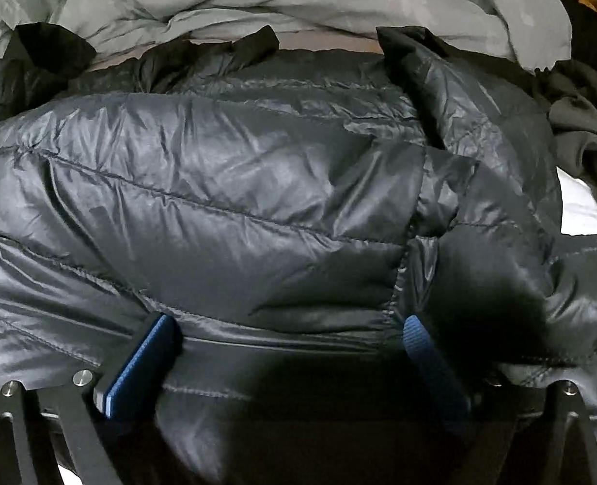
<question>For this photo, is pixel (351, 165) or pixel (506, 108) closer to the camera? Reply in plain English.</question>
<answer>Of pixel (351, 165) and pixel (506, 108), nearest the camera position is pixel (351, 165).</answer>
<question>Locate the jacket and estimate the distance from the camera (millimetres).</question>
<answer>(218, 197), 97 mm</answer>
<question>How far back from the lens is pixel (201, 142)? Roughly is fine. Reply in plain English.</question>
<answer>Pixel (201, 142) lies at roughly 97 mm from the camera.</answer>
